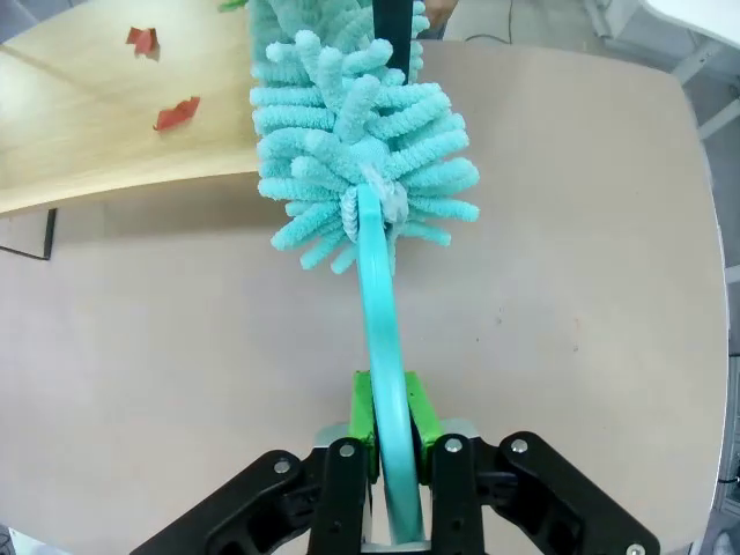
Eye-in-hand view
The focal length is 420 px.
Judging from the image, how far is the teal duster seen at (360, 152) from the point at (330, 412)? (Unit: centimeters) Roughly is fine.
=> 28 cm or so.
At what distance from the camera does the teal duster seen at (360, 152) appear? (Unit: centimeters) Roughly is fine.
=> I'd estimate 13 cm.
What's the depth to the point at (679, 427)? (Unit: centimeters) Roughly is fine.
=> Looks like 34 cm.
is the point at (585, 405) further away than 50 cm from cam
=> nope
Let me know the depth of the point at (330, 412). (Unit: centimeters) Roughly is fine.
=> The camera is 36 cm from the point at (330, 412).
